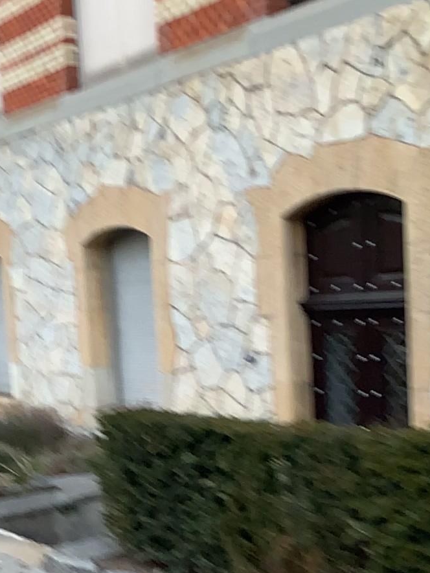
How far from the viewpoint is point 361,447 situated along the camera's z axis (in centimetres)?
405

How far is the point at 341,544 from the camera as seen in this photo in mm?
4126

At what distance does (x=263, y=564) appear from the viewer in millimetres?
4477

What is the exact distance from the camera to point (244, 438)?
461 centimetres
